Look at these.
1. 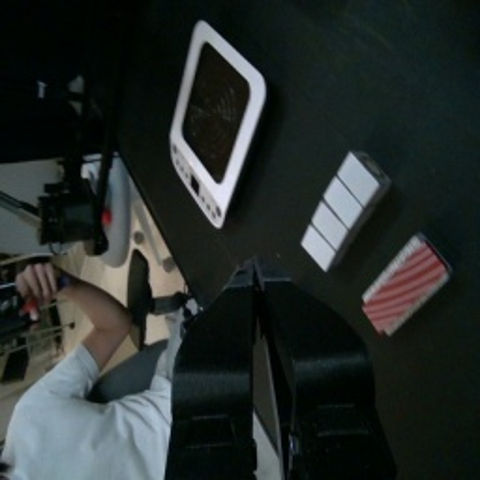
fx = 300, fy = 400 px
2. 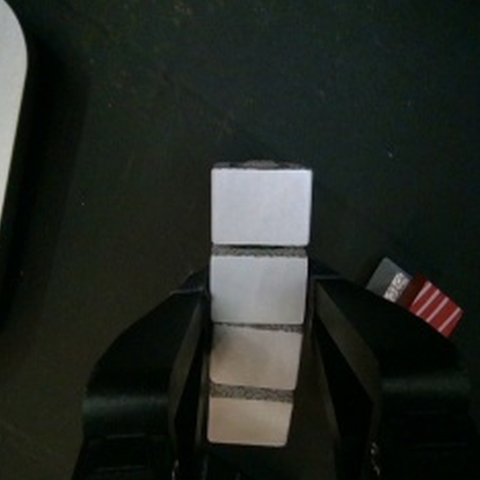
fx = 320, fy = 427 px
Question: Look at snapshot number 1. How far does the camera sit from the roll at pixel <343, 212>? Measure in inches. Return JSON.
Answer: {"result_in": 11.7}

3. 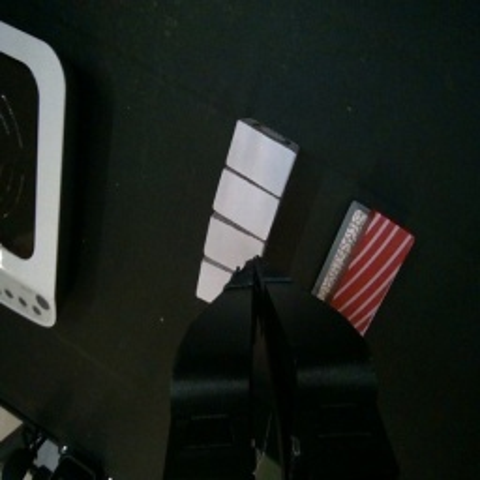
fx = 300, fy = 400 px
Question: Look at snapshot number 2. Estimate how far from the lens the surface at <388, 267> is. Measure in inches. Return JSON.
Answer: {"result_in": 7.6}

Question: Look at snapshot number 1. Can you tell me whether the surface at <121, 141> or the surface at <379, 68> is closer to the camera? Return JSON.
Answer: {"result": "surface at <379, 68>"}

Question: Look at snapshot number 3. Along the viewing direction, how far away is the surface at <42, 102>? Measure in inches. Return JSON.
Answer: {"result_in": 8.4}

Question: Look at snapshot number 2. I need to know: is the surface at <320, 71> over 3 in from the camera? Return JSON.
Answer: {"result": true}

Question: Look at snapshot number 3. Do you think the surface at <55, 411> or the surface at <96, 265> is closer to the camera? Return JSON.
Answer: {"result": "surface at <96, 265>"}

